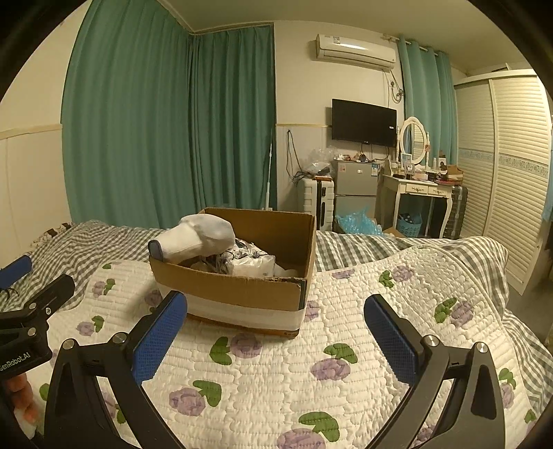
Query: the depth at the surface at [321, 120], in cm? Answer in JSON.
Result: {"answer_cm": 188.5}
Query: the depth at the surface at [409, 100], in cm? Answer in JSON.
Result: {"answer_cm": 166.1}
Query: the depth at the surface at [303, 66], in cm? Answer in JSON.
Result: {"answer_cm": 169.0}
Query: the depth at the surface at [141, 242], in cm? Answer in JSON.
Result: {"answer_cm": 50.5}
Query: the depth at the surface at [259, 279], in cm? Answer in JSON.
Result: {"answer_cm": 22.6}
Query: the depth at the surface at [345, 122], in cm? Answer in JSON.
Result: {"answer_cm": 181.4}
